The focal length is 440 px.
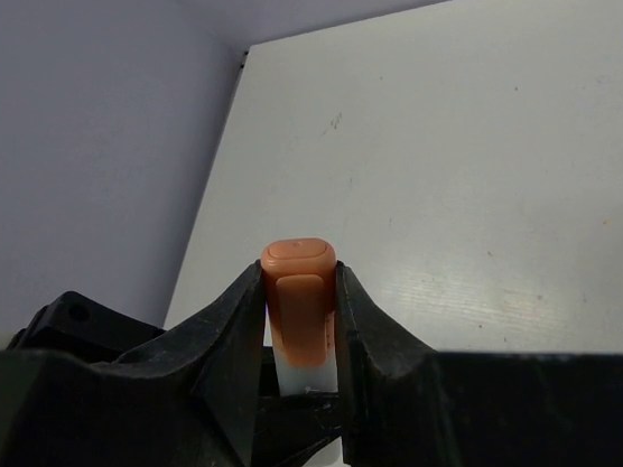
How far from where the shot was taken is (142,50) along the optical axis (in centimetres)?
71.1

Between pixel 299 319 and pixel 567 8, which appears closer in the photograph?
pixel 299 319

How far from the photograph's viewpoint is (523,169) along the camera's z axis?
0.461 metres

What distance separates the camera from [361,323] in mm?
95

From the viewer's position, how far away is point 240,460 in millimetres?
98

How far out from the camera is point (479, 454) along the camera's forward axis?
3.1cm

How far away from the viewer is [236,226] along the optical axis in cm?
69.9

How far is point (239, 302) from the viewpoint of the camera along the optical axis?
0.107 m

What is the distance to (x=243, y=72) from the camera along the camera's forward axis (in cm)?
80.4

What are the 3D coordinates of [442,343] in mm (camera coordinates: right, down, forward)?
(137, 115, 464)

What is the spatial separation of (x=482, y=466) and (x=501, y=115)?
1.725 ft

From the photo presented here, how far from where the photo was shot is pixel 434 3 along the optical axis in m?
0.591

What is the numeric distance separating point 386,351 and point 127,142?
2.357 feet

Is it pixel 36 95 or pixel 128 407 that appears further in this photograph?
pixel 36 95

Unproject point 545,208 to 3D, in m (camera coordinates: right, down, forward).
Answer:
(0.235, -0.025, 0.438)

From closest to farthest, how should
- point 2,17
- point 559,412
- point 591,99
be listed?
point 559,412, point 591,99, point 2,17

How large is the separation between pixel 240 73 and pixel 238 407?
33.23 inches

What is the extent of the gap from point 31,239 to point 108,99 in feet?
0.777

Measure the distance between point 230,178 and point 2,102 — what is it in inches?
12.89

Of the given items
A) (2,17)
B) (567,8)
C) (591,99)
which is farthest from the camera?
(2,17)

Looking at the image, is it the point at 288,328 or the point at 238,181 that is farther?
the point at 238,181

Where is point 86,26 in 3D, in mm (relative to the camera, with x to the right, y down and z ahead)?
(-332, -306, 640)

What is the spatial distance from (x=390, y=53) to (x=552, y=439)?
646mm
